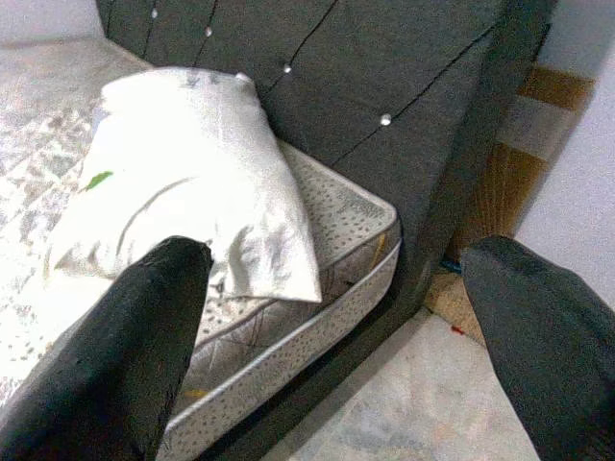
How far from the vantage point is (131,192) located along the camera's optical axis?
1.581ft

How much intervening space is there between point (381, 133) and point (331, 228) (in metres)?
0.189

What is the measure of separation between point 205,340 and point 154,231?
146 millimetres

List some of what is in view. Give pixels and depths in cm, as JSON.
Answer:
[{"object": "dark tufted headboard", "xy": [384, 66], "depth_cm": 62.6}, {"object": "pillow", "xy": [192, 173], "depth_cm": 50.1}]

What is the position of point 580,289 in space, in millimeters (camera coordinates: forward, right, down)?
(71, 50, 11)

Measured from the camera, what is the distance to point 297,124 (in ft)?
2.698

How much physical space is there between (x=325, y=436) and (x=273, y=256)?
0.489m

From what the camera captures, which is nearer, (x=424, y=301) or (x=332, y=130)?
(x=332, y=130)

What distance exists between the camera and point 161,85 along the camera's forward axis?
677 millimetres

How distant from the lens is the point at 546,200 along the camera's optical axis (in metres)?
0.906

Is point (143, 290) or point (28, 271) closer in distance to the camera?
point (143, 290)

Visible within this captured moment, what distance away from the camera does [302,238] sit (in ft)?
1.656

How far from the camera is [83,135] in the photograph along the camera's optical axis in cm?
82.2

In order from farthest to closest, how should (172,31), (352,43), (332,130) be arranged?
1. (172,31)
2. (332,130)
3. (352,43)

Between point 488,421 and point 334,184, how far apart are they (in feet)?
2.040

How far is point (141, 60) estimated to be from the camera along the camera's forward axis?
3.925ft

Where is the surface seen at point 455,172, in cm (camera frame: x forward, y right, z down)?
(65.6, 24.9, -9.4)

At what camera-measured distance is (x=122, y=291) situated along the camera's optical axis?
0.225ft
